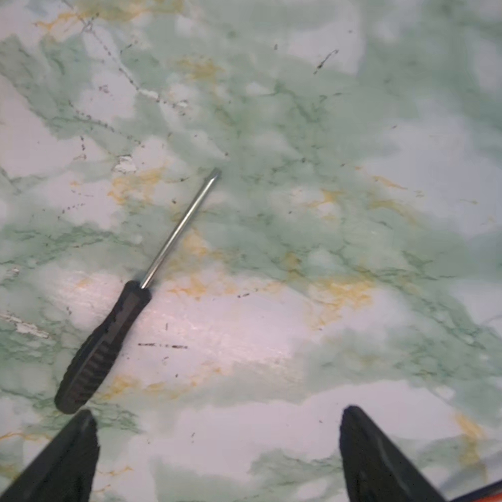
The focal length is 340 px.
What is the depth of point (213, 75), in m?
0.17
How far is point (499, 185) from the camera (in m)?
0.17
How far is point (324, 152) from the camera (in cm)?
17.5
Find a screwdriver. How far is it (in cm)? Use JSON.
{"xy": [95, 359], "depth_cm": 17.7}
